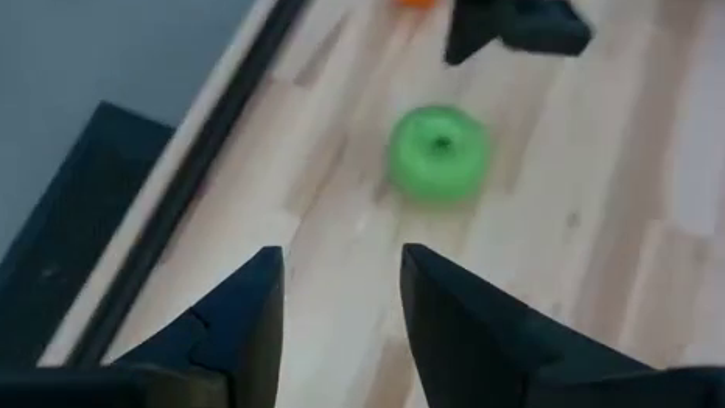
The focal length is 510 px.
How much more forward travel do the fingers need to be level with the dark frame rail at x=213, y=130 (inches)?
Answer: 13.7in.
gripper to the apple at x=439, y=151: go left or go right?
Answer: Right.
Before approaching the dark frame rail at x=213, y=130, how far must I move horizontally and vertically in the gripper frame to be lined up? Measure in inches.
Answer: Left: 3.4in, then down: 2.2in.
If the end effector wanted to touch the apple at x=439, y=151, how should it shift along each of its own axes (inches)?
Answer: Right: 3.8in, then down: 2.1in, then forward: 10.5in.
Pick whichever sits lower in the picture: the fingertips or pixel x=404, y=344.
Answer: Pixel x=404, y=344.
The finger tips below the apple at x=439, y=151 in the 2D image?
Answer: Yes.
